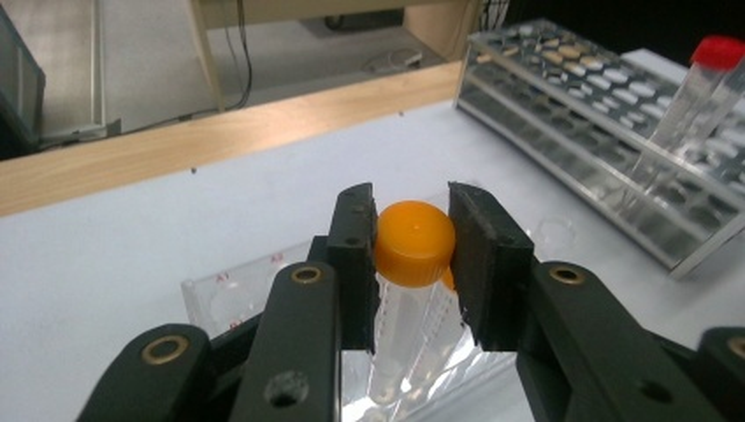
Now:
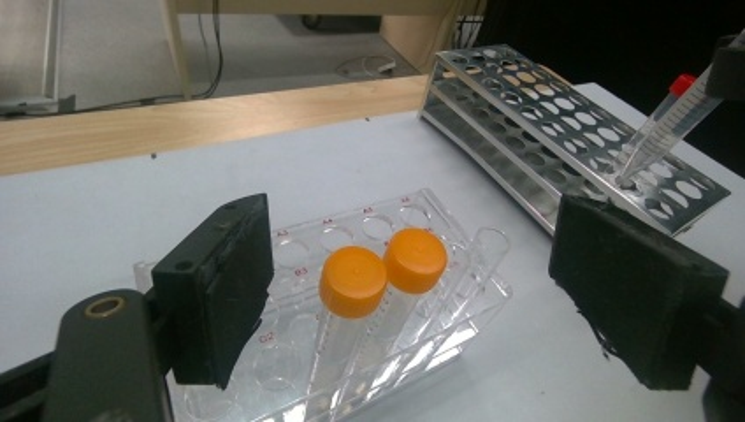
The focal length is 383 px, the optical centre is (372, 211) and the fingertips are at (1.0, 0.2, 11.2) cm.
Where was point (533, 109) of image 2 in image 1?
[579, 86]
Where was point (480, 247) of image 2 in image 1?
[542, 241]
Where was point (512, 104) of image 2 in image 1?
[555, 82]
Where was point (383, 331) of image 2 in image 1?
[442, 340]
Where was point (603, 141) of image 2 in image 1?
[664, 112]
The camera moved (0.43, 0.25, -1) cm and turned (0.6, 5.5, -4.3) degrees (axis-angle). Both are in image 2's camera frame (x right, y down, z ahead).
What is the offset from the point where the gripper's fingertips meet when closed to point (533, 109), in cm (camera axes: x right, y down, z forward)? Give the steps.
Match in image 1: (579, 86)
Lens distortion: small
With the camera's turn undone = (579, 86) rotated by (-0.6, -5.5, 4.3) degrees = (541, 110)
Disparity in x = 541 − 533 = 8 px, too small to triangulate
Depth ≈ 32.1 cm
Right of the camera = (x − centre x) × depth ÷ focal length = (533 − 372) × 32.1 ÷ 383 = 13.5 cm
Down from the camera = (y − centre y) × depth ÷ focal length = (109 − 211) × 32.1 ÷ 383 = -8.5 cm
Offset = (right, down, depth) − fingertips = (13.5, -8.5, 32.1) − (1.0, 0.2, 11.2) = (12.5, -8.7, 20.9) cm
Would closing now pinch that exact spot? no
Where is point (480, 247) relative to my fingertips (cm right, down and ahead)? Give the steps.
Match in image 1: (542, 241)
Lens distortion: small
With the camera's turn undone = (542, 241) rotated by (-0.6, -5.5, 4.3) degrees = (497, 255)
Disparity in x = 497 − 480 = 17 px
Pixels from centre = 497 − 372 = 125 px
Depth = (focal length × move right − pixels from centre × move ahead) ÷ disparity = (383 × 0.43 − 125 × (-1)) ÷ 17 = (164.69 − (-125)) ÷ 17 = 289.69 ÷ 17 = 17.0 cm
Right of the camera = (x − centre x) × depth ÷ focal length = (480 − 372) × 17.0 ÷ 383 = 4.8 cm
Down from the camera = (y − centre y) × depth ÷ focal length = (247 − 211) × 17.0 ÷ 383 = 1.6 cm
Offset = (right, down, depth) − fingertips = (4.8, 1.6, 17.0) − (1.0, 0.2, 11.2) = (3.8, 1.4, 5.8) cm
Would closing now pinch that exact spot? no
